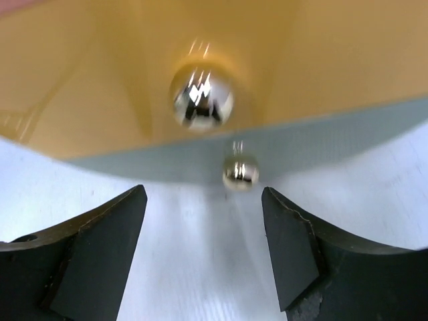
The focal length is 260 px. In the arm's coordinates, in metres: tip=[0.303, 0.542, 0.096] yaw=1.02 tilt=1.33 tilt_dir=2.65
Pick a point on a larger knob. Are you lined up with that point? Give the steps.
Larger knob: at (201, 97)
Going straight down, the gripper lands at: (228, 219)
Error right in the image ≈ 0.019 m (as if seen from straight overhead; perspective puts the point's pixel left of the landing spot)
Error up in the image ≈ 0.011 m
Image right, in the arm's axes = (cos(yaw), sin(yaw)) = (cos(1.02), sin(1.02)) = (0.523, 0.852)
Image up, in the arm's axes = (-sin(yaw), cos(yaw)) = (-0.852, 0.523)
Move = error right × image right + error up × image up = 0.019 × (0.523, 0.852) + 0.011 × (-0.852, 0.523) = (0.001, 0.022) m
Goal = tip + move = (0.303, 0.542) + (0.001, 0.022) = (0.304, 0.564) m
Length of the move = √(0.001² + 0.022²) = 0.022 m
Lined up (within 0.02 m)? 0.022 ≥ 0.02, so no
